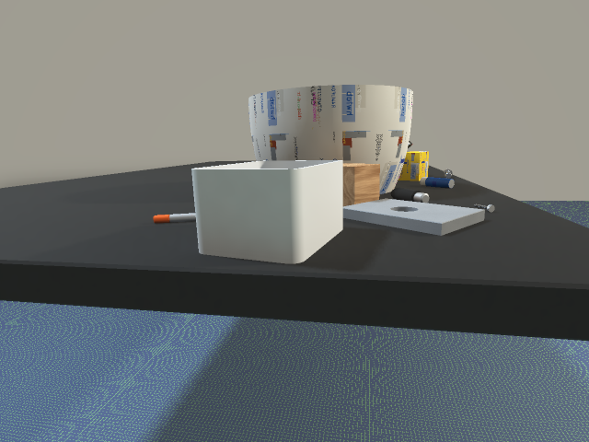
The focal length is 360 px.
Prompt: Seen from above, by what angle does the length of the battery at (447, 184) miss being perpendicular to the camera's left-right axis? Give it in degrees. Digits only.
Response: 32

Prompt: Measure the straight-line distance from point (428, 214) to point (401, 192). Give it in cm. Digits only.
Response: 11.6

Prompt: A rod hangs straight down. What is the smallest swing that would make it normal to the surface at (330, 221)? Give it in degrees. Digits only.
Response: 90

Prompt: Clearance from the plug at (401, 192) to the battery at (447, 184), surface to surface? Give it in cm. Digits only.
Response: 12.6

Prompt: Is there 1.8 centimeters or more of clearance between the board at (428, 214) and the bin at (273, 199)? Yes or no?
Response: Yes.

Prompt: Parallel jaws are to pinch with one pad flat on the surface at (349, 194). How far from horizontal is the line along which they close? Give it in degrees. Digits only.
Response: 0

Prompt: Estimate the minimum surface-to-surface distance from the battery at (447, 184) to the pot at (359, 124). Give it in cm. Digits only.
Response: 3.9

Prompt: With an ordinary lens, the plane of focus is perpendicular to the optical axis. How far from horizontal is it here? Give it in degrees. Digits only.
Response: 78

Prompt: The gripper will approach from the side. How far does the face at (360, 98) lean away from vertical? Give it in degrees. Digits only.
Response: 0

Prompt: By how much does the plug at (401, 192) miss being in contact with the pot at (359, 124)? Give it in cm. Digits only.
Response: 3.8

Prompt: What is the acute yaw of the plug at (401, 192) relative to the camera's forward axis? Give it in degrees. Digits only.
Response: 20

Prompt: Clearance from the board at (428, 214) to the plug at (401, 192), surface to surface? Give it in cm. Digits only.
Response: 2.4

